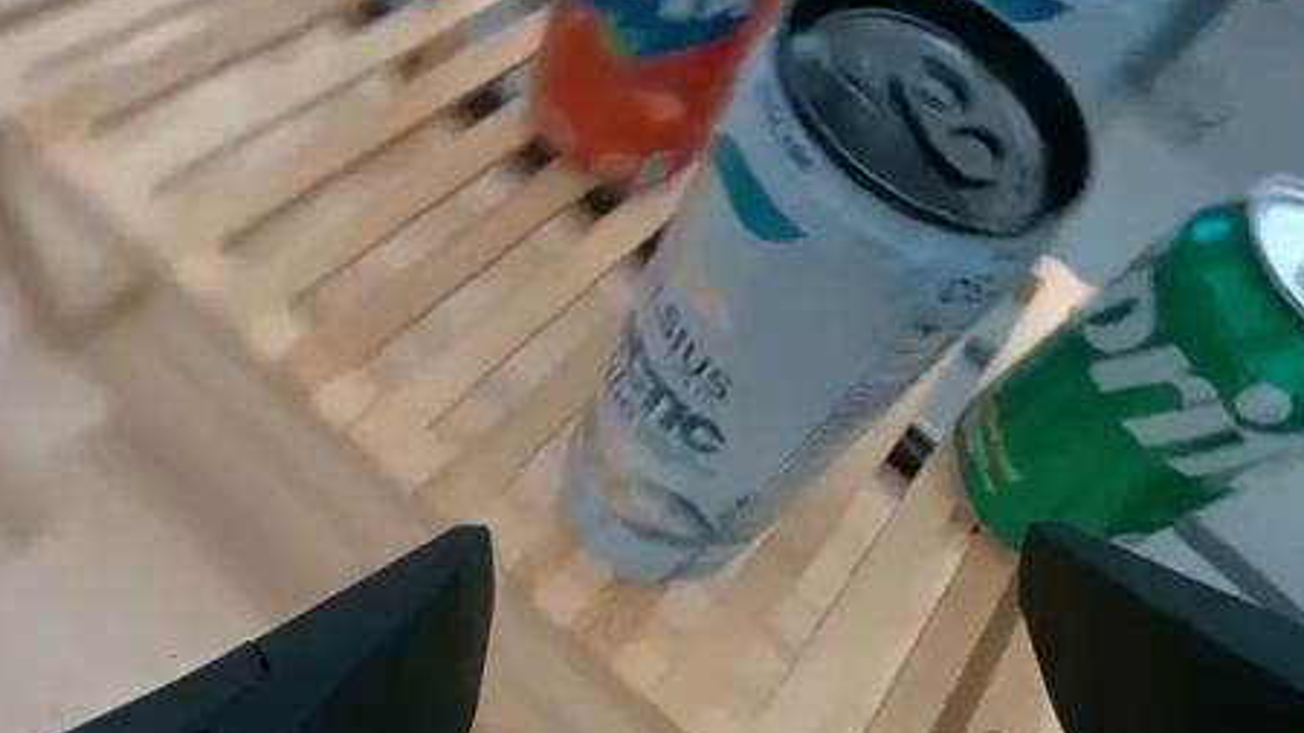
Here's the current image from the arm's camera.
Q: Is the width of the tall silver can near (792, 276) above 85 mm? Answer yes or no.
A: No
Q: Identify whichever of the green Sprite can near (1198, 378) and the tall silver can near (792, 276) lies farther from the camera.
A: The green Sprite can
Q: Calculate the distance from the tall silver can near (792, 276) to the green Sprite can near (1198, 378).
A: 4.9 in
